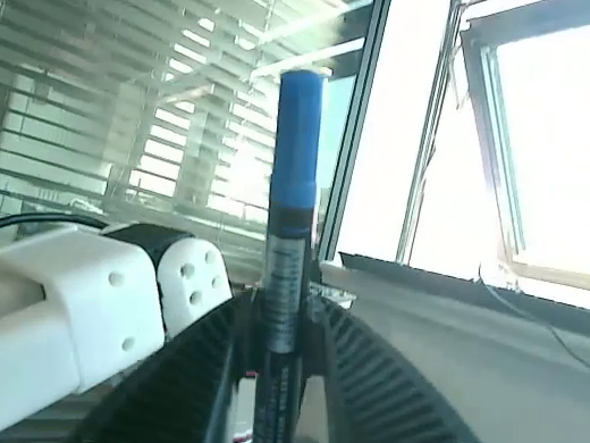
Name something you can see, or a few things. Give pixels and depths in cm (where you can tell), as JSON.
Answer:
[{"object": "long sill", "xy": [448, 279], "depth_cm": 57.5}, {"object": "tall framed window", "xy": [584, 126]}]

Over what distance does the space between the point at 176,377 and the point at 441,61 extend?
3.024 ft

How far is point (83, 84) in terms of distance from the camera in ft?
2.118

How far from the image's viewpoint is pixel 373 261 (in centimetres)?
68.0

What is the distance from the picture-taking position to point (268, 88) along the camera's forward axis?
77.8 cm

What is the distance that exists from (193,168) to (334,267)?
25.1 centimetres

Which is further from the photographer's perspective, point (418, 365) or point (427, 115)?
point (427, 115)

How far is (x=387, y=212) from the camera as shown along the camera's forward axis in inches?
35.14

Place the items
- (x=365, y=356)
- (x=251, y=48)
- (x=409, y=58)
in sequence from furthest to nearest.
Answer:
(x=409, y=58) → (x=251, y=48) → (x=365, y=356)

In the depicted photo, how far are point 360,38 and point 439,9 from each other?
168 mm

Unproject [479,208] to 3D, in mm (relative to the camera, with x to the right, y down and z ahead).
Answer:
(370, -26, 1015)

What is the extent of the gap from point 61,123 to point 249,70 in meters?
0.270

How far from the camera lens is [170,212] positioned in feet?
2.362

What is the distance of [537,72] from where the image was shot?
90.2 centimetres

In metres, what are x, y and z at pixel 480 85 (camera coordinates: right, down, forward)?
(0.352, -0.258, 0.954)

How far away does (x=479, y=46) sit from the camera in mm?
938

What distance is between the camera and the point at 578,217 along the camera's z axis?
2.888ft

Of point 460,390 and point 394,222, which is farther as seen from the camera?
point 394,222
